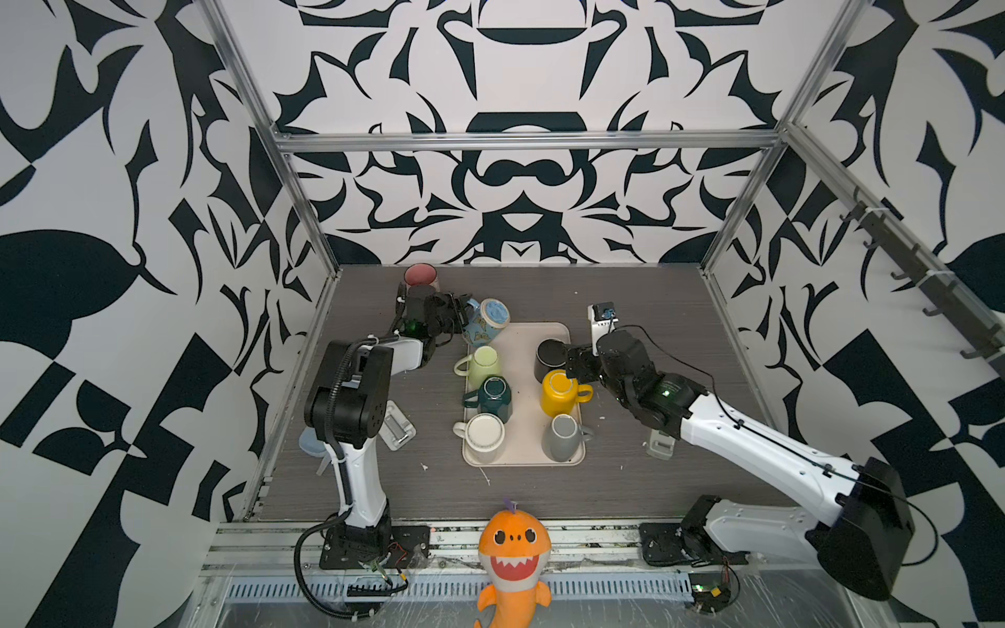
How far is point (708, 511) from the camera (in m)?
0.656
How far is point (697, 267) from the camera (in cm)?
126.1
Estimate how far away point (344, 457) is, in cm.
55.8
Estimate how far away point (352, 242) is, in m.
1.206
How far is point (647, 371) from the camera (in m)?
0.599
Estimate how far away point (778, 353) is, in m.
0.965
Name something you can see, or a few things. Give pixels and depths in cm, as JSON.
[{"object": "dark green mug", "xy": [494, 395], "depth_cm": 83.7}, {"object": "aluminium frame rail", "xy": [285, 141], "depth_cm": 93.9}, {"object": "white cream mug", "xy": [483, 434], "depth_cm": 81.5}, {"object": "grey mug", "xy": [561, 438], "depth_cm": 79.1}]
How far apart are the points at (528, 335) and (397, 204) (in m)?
0.522
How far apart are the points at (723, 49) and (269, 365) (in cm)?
123.3
